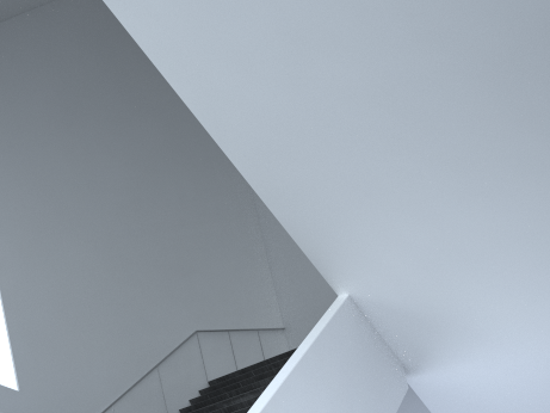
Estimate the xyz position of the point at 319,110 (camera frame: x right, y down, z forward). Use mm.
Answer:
(508, -1099, 12379)

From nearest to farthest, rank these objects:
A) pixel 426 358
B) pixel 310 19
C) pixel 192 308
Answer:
1. pixel 310 19
2. pixel 426 358
3. pixel 192 308

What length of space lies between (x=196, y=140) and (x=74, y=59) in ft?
12.5

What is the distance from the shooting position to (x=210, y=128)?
13.8m

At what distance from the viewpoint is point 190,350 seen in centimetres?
2183

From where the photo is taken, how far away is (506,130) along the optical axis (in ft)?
36.7

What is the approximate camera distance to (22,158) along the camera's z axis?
19742 millimetres

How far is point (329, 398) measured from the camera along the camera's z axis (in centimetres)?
1408

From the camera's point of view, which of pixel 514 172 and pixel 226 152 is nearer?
pixel 514 172

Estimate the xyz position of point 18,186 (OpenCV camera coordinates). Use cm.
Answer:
(-469, -35, 1941)

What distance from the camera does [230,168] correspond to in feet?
83.5

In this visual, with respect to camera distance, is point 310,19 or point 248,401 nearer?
point 310,19

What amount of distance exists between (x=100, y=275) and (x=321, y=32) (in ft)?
34.2

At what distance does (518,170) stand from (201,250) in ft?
41.1

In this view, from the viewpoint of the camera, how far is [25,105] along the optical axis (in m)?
20.3

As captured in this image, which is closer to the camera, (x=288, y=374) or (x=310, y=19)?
(x=310, y=19)

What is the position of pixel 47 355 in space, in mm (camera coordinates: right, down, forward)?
(-4035, 2626, 18526)

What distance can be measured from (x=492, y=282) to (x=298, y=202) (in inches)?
109

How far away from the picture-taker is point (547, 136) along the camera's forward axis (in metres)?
11.0

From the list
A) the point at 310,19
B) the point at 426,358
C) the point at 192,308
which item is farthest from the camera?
the point at 192,308

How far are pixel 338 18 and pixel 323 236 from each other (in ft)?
14.8

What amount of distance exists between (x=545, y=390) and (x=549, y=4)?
7812 mm

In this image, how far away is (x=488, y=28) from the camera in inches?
397
